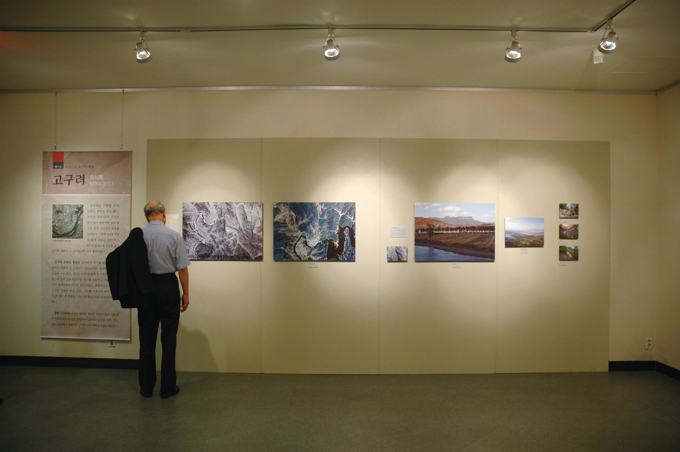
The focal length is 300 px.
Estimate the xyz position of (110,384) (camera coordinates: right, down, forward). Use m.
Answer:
(-2.53, 1.75, 3.36)

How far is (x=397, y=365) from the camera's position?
142 inches

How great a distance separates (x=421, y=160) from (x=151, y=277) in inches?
125

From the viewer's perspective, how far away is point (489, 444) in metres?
2.41

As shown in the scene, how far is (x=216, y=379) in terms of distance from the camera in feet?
11.4

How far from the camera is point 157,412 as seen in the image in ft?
9.30

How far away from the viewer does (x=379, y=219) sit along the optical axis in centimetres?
365

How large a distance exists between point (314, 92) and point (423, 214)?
78.5 inches

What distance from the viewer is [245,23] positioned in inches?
104

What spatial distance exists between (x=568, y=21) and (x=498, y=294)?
9.16ft

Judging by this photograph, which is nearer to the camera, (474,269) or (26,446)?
(26,446)

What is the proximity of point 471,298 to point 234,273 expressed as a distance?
2.87m

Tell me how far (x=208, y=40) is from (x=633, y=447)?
5.03m

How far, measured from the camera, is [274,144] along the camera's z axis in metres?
3.70

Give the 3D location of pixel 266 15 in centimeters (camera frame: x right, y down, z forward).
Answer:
(-62, -177, 255)

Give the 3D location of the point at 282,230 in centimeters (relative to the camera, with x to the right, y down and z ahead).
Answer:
(-69, 5, 365)

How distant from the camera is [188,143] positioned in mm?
3740

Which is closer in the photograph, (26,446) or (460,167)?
(26,446)

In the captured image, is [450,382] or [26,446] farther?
[450,382]

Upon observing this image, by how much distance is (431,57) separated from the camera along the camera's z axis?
312cm

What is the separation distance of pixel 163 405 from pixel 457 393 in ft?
9.65
